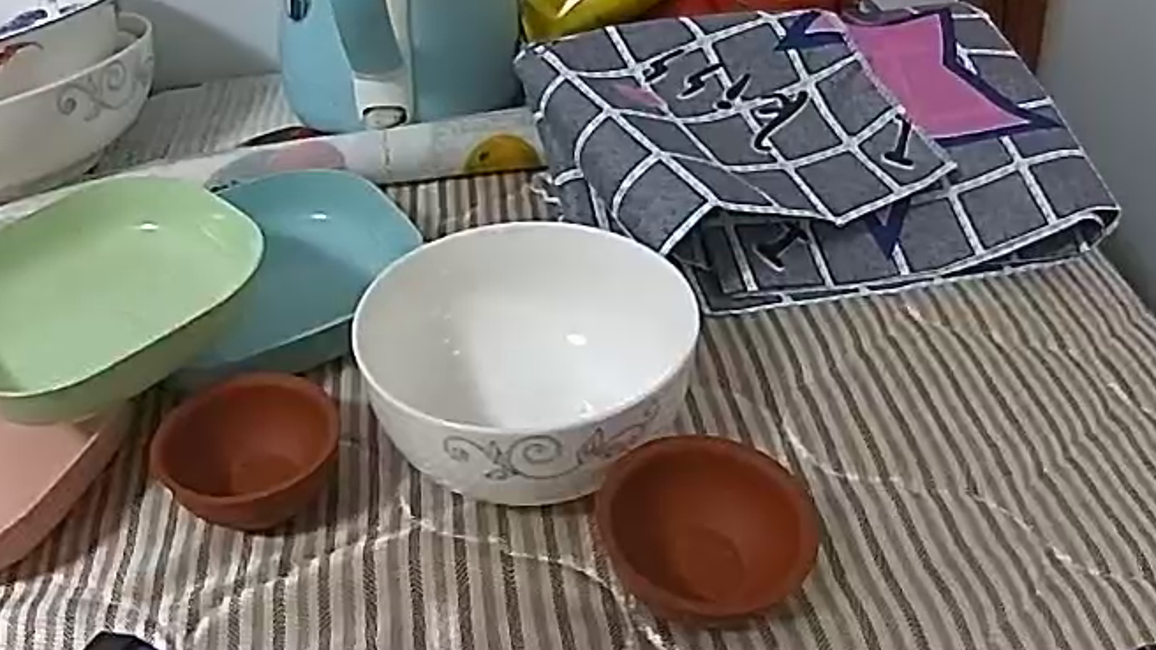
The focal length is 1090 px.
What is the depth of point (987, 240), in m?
0.495
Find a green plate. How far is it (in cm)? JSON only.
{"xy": [111, 286], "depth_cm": 43.3}
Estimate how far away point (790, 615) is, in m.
0.342
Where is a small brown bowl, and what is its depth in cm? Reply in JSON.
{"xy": [709, 532], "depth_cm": 35.9}
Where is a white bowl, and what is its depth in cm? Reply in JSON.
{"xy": [513, 356], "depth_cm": 41.7}
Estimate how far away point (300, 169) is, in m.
0.523
